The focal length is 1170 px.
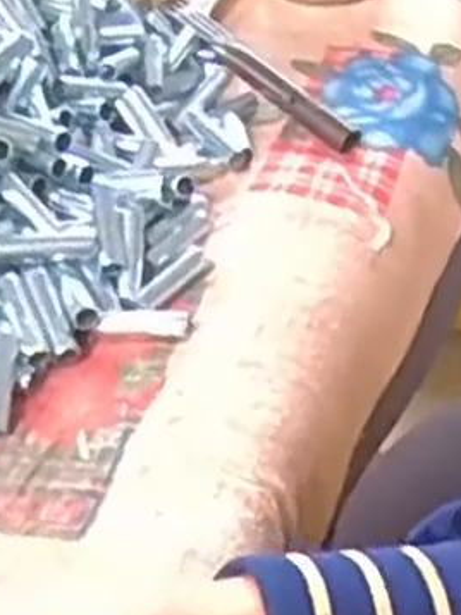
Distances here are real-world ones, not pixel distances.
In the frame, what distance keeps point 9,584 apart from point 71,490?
48mm

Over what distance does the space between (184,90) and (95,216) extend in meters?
0.163

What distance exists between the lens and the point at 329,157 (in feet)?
2.031

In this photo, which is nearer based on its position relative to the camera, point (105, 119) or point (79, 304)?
point (79, 304)

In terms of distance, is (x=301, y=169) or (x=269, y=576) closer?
(x=269, y=576)

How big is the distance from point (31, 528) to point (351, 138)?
296 mm

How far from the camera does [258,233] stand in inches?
22.36

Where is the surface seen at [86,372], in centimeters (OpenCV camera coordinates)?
(-5.9, 2.7, 49.6)

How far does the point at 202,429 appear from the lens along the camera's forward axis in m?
0.458

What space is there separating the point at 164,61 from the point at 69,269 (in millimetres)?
193

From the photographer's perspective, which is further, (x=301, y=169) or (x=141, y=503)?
(x=301, y=169)

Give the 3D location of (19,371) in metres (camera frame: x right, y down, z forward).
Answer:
(-0.085, 0.026, 0.488)

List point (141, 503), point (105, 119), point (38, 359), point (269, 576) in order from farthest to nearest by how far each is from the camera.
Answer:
point (105, 119) → point (38, 359) → point (141, 503) → point (269, 576)

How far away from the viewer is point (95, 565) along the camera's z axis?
0.410 metres

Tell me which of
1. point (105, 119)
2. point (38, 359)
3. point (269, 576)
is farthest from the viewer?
point (105, 119)

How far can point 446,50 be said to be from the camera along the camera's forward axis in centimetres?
74.0

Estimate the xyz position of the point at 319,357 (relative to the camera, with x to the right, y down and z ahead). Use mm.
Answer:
(39, 22, 509)

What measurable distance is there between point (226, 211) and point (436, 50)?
232 millimetres

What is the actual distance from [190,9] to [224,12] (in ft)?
0.191

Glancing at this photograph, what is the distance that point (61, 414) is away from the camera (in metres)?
0.478

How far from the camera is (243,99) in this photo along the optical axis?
0.667m

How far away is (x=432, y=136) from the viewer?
2.176ft

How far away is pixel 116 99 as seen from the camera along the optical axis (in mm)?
628
